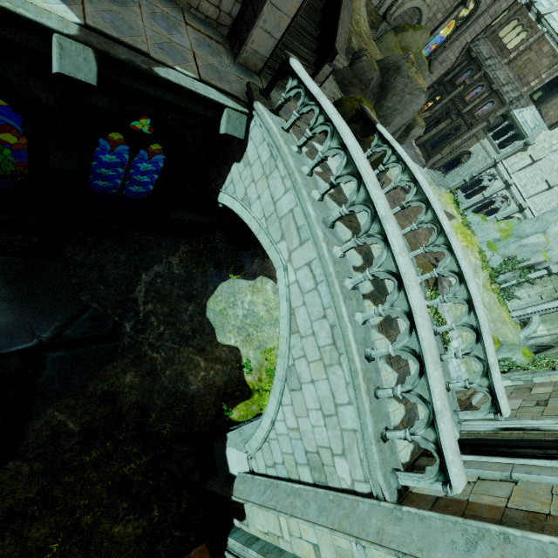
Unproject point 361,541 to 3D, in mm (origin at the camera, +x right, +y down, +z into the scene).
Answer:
(1232, 3931, 4172)

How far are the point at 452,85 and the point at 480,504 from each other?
44197mm

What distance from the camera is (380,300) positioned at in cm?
648

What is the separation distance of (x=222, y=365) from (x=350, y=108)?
10.4m

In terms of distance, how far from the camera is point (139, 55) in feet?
17.8

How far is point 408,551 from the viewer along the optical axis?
3713 millimetres

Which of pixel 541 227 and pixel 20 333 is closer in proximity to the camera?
pixel 20 333

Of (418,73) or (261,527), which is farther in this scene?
(418,73)

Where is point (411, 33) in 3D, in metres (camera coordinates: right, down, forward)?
(11.18, -20.78, 23.62)

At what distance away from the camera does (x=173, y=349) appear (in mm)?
9898

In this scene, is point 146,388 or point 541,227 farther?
point 541,227

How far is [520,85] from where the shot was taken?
30125 mm

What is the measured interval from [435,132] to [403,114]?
2820cm

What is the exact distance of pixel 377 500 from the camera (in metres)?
4.64

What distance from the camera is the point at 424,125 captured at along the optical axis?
630 inches

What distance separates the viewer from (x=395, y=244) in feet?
14.8

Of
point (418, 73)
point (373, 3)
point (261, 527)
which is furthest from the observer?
point (373, 3)

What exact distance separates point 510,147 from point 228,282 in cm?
3866

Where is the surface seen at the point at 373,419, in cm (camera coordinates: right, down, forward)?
(162, 241, 478)

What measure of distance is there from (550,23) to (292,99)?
38.7 meters

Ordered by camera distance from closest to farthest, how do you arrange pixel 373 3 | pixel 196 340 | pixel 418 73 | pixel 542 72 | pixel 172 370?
1. pixel 172 370
2. pixel 196 340
3. pixel 418 73
4. pixel 373 3
5. pixel 542 72

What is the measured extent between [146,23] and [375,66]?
373 inches

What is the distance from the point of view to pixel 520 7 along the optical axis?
2992 cm
